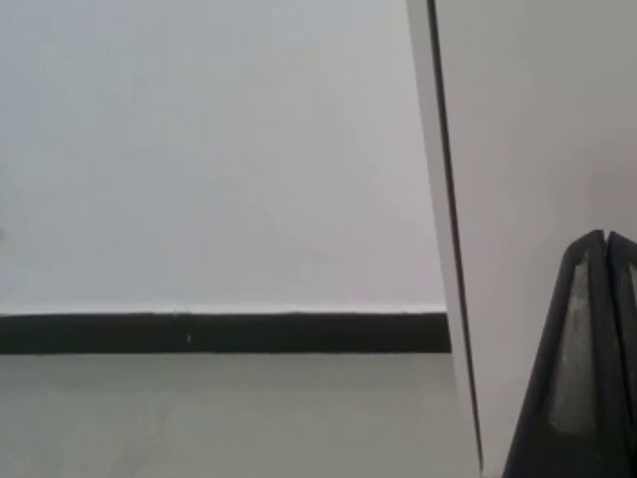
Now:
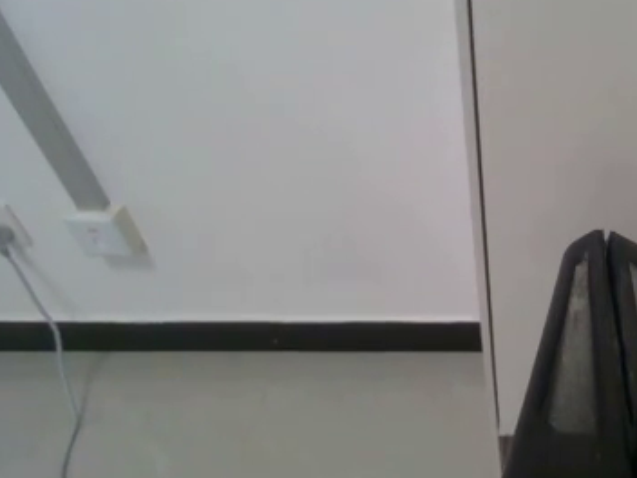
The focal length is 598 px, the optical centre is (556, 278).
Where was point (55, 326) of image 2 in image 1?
out of view
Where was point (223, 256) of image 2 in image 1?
[99, 219]
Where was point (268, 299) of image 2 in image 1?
[171, 282]
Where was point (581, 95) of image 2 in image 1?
out of view
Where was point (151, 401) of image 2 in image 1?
[9, 421]
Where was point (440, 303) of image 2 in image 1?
[406, 286]
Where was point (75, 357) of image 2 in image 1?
out of view
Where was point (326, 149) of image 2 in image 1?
[225, 51]
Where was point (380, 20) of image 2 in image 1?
out of view
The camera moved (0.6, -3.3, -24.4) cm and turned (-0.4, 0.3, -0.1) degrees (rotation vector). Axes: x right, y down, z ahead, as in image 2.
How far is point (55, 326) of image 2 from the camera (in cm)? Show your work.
In image 1: out of view, so can't triangulate
Estimated depth ≈ 89.2 cm
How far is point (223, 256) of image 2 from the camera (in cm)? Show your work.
In image 1: (99, 219)
Lens distortion: small
With the camera's turn undone = (99, 219) rotated by (0.4, -0.3, 0.1) degrees = (94, 214)
Disparity in x = 94 - 223 = -129 px
Pixels from centre = 94 - 556 = -462 px
Depth = (focal length · move right - pixels from centre · move ahead) / disparity = (598 · 0.6 - (-462) · (-24.4)) / (-129) = (358.8 - 11272.8) / (-129) = -10914 / (-129) = 84.6 cm
